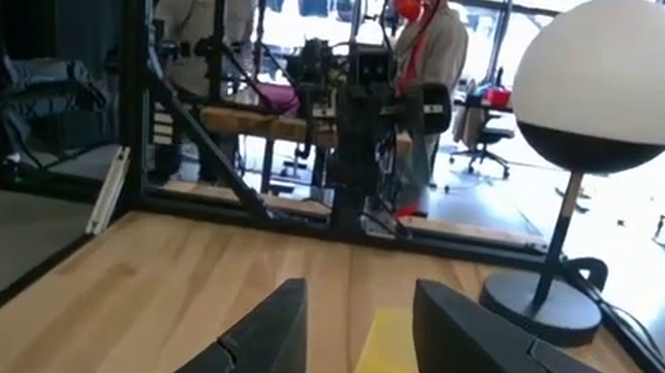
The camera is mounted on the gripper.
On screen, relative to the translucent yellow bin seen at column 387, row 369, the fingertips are higher.
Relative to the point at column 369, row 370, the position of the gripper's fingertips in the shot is higher.
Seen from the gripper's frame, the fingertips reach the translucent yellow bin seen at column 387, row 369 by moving 57 millimeters right, 269 millimeters down and 329 millimeters forward.
